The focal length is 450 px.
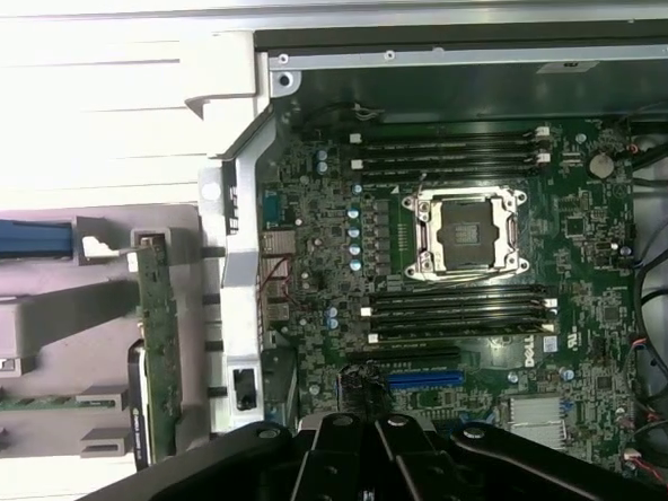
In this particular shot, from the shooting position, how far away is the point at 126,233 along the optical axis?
37.1 centimetres

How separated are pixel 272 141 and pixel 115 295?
21.5 cm

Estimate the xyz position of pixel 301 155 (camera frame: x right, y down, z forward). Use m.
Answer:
(-0.026, -0.076, 0.356)

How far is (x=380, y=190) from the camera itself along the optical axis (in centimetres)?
35.8

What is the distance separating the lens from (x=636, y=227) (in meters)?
0.369

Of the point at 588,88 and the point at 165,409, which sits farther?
the point at 165,409

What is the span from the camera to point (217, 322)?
1.246 feet

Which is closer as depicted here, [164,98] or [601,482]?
[601,482]

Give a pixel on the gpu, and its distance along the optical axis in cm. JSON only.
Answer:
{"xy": [159, 339], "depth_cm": 31.5}

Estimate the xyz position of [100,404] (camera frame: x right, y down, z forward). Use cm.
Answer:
(-18.3, 12.1, 34.9)

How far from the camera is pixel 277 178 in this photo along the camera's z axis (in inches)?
13.78

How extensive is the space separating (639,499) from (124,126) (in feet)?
1.322

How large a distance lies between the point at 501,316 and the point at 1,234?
35.2cm

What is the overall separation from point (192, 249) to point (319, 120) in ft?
0.496

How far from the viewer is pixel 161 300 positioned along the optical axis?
0.322 metres

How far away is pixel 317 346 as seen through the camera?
0.361 m

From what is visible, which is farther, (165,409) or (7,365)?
(7,365)

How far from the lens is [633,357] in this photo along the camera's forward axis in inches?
14.37
